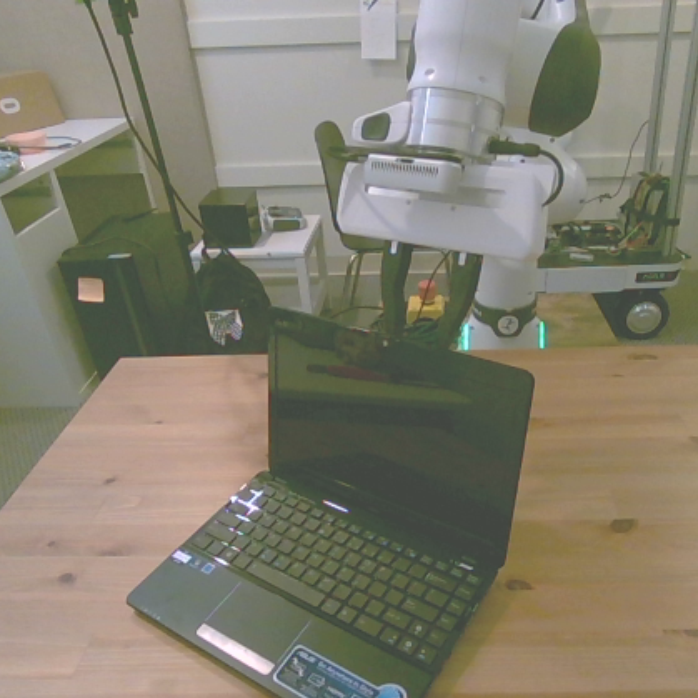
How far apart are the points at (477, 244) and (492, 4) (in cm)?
18.4
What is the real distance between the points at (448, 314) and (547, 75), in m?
0.236
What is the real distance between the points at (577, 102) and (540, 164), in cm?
11.6
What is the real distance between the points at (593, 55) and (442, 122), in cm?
17.8
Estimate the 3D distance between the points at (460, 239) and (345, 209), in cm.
12.4
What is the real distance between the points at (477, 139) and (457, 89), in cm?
4.2
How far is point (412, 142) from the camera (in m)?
0.551
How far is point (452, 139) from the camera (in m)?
0.537
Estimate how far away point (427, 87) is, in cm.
54.0
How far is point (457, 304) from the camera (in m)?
0.582
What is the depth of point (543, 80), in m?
0.597
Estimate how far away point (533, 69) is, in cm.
59.5
